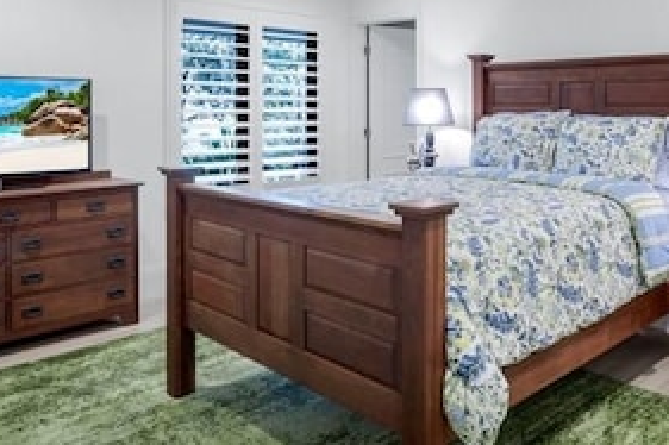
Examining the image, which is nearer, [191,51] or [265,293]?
[265,293]

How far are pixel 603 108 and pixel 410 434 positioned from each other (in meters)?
2.69

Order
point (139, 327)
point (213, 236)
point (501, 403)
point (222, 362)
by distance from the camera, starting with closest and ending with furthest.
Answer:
point (501, 403) → point (213, 236) → point (222, 362) → point (139, 327)

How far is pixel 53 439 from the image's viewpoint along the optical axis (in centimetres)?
324

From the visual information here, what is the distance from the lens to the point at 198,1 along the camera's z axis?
5.24 metres

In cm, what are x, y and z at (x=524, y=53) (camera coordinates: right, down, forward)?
(137, -121, 456)

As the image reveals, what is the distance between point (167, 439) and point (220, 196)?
3.34ft

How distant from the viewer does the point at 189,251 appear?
3.54 m

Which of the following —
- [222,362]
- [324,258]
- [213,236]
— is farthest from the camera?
[222,362]

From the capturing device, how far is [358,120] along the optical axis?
629 centimetres

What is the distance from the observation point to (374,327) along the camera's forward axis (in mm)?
2381

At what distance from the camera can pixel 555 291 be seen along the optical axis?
2.64 meters

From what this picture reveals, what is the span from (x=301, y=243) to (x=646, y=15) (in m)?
2.68

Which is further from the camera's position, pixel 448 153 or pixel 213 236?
pixel 448 153

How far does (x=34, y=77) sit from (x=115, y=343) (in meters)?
1.72

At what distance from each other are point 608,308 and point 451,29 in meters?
2.97

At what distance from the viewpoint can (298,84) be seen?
589 centimetres

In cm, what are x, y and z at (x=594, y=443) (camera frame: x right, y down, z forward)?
(107, 90, 274)

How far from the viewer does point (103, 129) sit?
16.5 feet

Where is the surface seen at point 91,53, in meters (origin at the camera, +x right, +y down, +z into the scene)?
(-1.61, -1.18, 4.90)

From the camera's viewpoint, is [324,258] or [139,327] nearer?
[324,258]

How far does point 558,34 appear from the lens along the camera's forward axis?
4319mm

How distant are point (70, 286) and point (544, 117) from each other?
9.93ft
